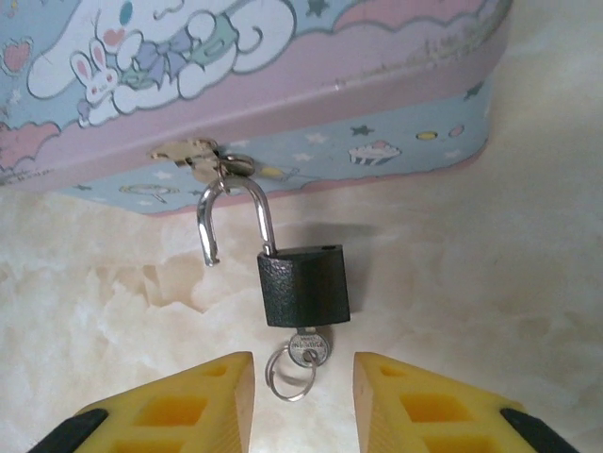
Question: In the direction the gripper is pointing, how far off is the padlock seen at (303, 286)? (in m)
Answer: 0.041 m.

Question: Is the gripper pointing at the light-blue cartoon tin seen at (284, 105) tightly enough, meaning within 0.04 m?
Answer: No.

Question: Report fingertip-to-key seen at (308, 348) range. (in m)
Answer: 0.051 m.

